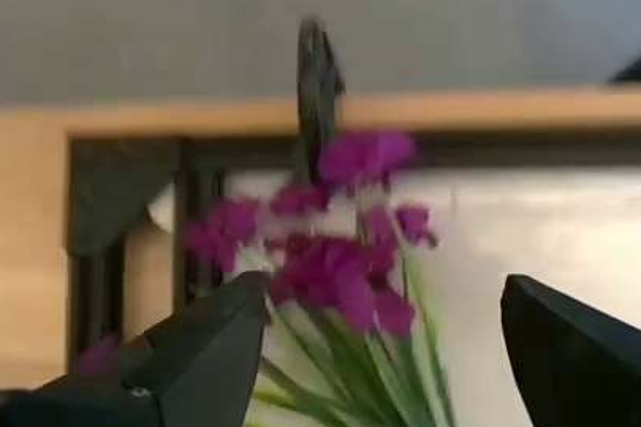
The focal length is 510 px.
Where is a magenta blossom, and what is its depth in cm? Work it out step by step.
Location: (361, 160)
Endpoints: (318, 160), (409, 160)
Apparent span = 409 - 318 = 91 px
True span ~ 4.4 cm
Depth = focal length * true span / apparent span = 510 * 4.4 / 91 = 24.7 cm
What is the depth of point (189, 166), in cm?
26.5
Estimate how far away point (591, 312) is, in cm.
8.5
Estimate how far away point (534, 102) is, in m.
0.25
